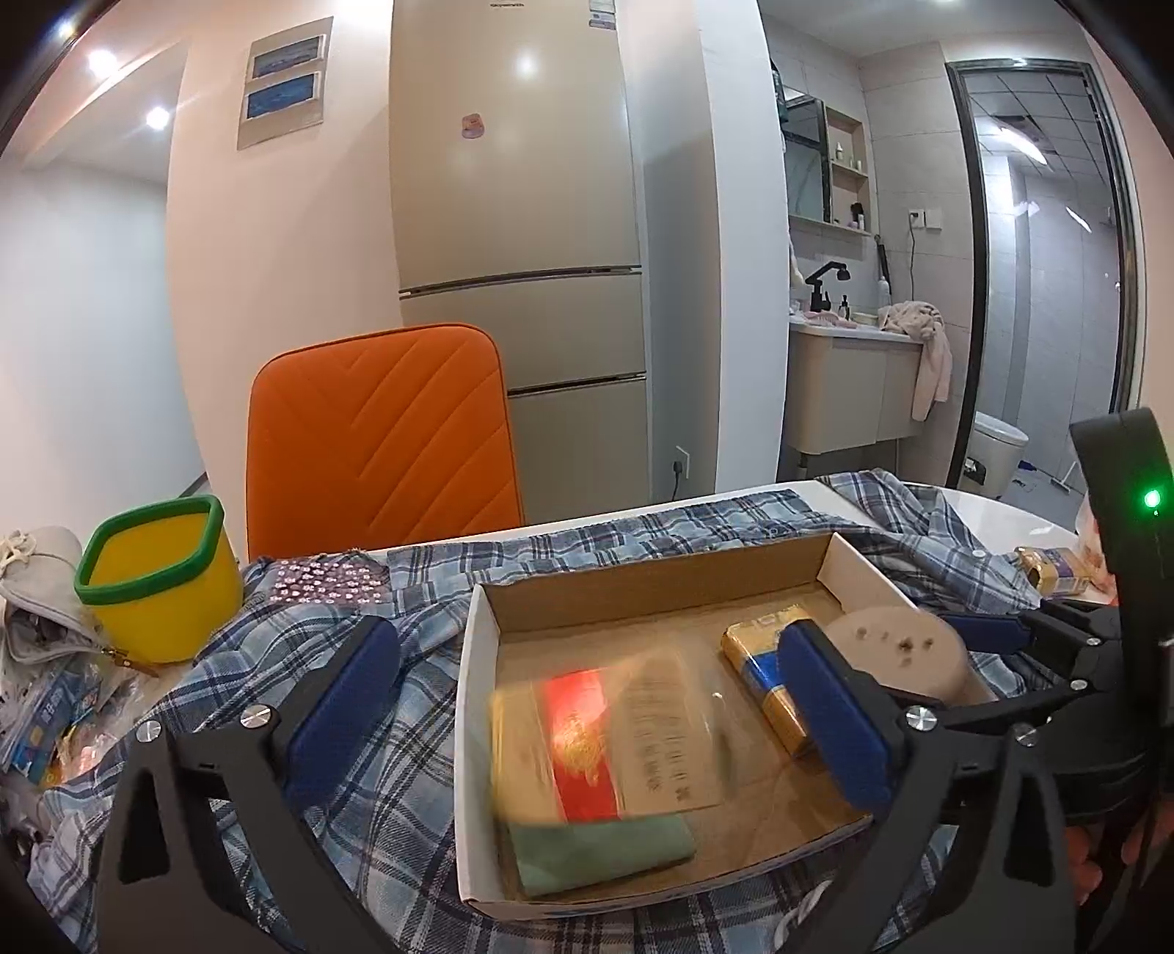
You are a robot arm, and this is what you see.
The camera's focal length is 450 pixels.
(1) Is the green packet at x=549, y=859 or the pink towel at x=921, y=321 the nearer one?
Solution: The green packet.
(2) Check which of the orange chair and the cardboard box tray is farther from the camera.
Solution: The orange chair.
